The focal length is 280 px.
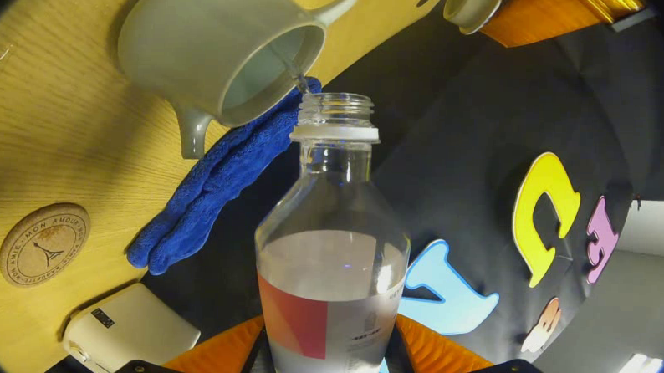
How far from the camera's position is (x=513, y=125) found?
0.478m

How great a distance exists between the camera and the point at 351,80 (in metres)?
0.462

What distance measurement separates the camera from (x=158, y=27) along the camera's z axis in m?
0.068

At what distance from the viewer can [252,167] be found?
35.8cm

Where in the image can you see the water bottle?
[333, 284]

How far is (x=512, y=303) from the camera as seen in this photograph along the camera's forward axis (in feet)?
1.635

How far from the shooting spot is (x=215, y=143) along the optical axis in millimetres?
273

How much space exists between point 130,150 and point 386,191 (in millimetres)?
382

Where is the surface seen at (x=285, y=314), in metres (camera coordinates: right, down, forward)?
(-0.016, 0.050, 0.081)

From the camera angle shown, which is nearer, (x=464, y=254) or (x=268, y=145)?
(x=268, y=145)

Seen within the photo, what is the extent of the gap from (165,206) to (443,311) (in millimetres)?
545

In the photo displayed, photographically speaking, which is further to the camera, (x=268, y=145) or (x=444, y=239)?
(x=444, y=239)

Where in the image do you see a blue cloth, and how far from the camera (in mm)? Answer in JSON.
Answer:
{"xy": [208, 184], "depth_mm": 284}

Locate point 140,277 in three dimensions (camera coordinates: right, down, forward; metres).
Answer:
(-0.331, 0.173, 0.346)

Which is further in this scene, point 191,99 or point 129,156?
point 129,156

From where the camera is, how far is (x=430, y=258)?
1.476 feet

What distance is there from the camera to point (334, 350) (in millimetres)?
79

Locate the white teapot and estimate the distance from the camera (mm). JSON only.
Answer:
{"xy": [208, 43], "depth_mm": 74}

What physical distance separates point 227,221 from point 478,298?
1.803ft

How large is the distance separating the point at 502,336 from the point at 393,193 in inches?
23.29
